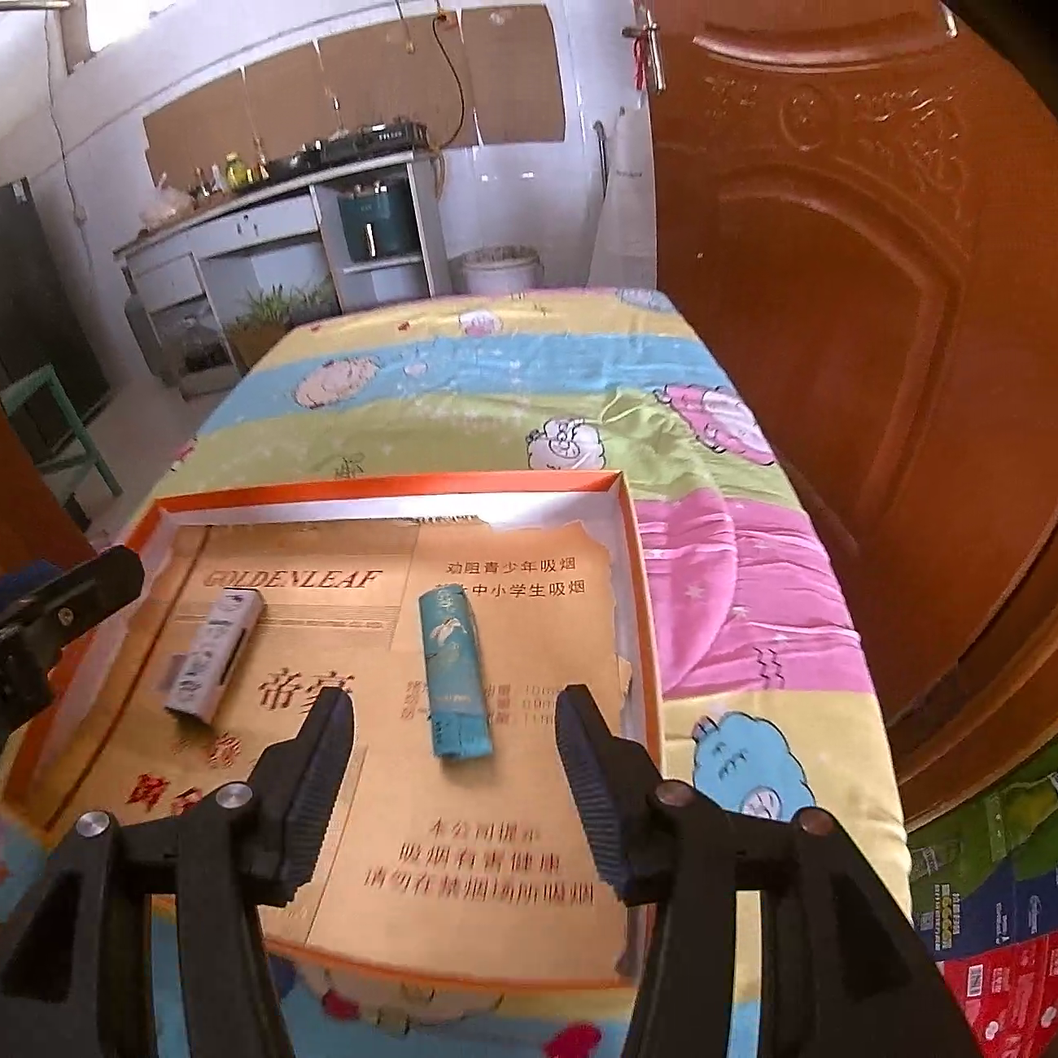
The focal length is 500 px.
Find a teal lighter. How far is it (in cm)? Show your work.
Position in the image: (456, 696)
Edge pixels: (426, 676), (479, 668)
Size in pixels = √((479 − 426)² + (676 − 668)²) = 54 px
Actual size ≈ 2.2 cm
Depth = focal length × actual size / size in pixels = 500 × 2.2 / 54 = 20.4 cm
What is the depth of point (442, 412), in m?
0.367
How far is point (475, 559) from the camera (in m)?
0.258
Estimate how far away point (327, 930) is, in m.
0.133
